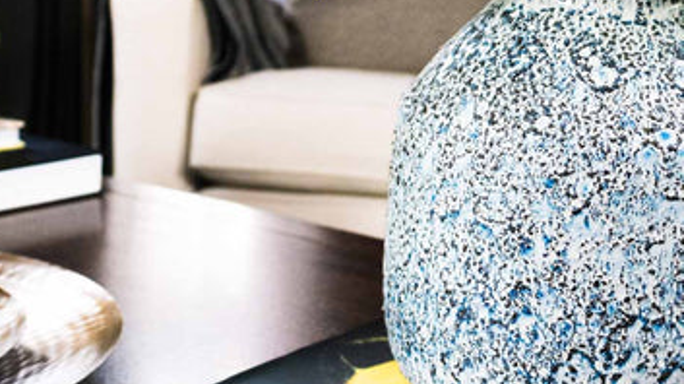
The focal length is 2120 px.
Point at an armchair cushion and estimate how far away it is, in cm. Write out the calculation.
Position in the image: (299, 128)
Edge pixels: (192, 136), (394, 123)
Apparent size = √((394 − 192)² + (136 − 123)²) = 202 px
Physical size ≈ 38.1 cm
Depth = focal length × physical size ÷ apparent size = 2120 × 38.1 ÷ 202 = 399.9 cm
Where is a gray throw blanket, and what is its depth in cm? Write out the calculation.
Position in the image: (227, 28)
Edge pixels: (93, 70), (283, 10)
Apparent size = √((283 − 93)² + (70 − 10)²) = 199 px
Physical size ≈ 40.4 cm
Depth = focal length × physical size ÷ apparent size = 2120 × 40.4 ÷ 199 = 430.4 cm
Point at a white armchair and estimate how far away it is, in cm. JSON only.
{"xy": [301, 105], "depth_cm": 398.1}
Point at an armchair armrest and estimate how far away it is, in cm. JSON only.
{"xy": [155, 78], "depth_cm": 421.3}
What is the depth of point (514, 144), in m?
2.013
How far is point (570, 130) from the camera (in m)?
2.004
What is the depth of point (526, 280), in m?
2.006
